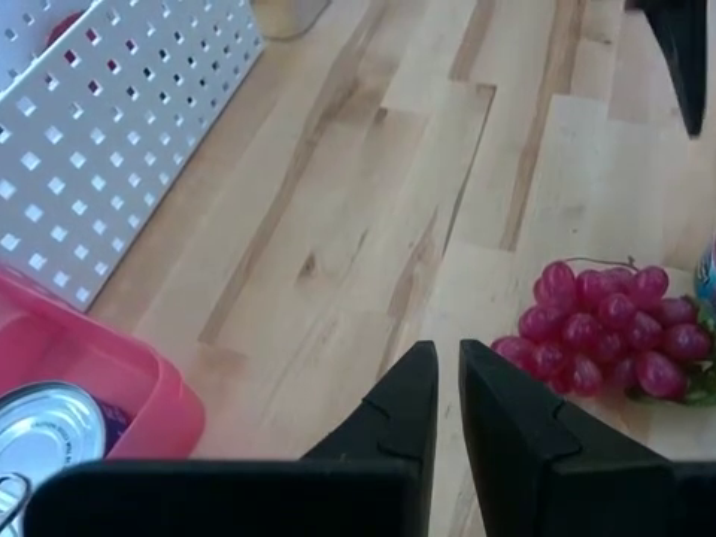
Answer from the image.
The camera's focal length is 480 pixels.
How far apart are the point at column 199, row 290 and the grapes at column 616, row 321 in real space, point to point?
(A) 25 cm
(B) 40 cm
A
need distance the point at column 302, row 85 to the point at column 673, row 167
(A) 109 cm
(B) 57 cm
(C) 30 cm
C
What distance is the grapes at column 616, row 321 from the camera at?
(A) 41 cm
(B) 22 cm
(C) 140 cm
(D) 76 cm
B
Is the point at column 199, row 290 at a shallower depth than the point at column 305, row 385?
(A) Yes
(B) No
B
Can you see whether the point at column 212, row 58 or the point at column 197, row 436 is farther from the camera?
(A) the point at column 197, row 436
(B) the point at column 212, row 58
B
